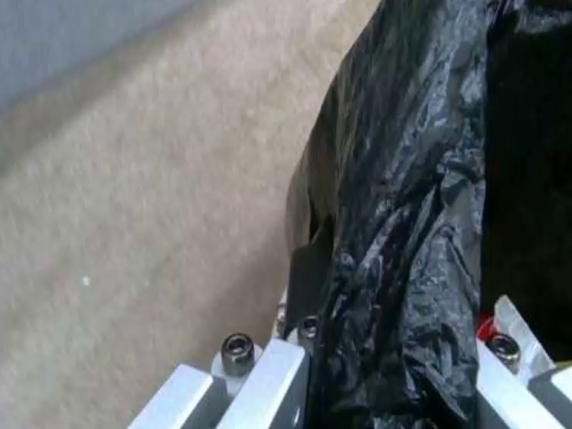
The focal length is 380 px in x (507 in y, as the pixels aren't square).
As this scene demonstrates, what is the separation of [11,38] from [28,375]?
0.212 m

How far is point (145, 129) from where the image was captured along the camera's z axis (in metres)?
0.419

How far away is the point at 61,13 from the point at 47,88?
0.076 m

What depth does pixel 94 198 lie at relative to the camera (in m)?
0.382

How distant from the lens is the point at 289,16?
536 mm

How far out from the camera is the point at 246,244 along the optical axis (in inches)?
16.33

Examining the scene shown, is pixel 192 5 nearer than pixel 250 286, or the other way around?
pixel 250 286

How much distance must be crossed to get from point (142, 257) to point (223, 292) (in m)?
0.083

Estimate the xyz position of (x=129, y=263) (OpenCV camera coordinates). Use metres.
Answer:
(-0.150, 0.035, 0.372)

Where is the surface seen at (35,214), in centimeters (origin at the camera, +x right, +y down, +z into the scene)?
(-23.1, 0.1, 36.1)

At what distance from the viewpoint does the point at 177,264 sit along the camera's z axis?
38.5 cm

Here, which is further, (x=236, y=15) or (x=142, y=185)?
(x=236, y=15)

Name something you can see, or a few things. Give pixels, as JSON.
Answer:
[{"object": "crinkly black bag", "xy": [403, 185]}]

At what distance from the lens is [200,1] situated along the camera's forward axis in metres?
0.485

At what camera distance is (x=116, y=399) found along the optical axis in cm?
33.4

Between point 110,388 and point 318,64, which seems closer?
point 110,388

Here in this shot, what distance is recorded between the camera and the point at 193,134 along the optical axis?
1.428 ft

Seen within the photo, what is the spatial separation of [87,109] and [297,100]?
24.1cm
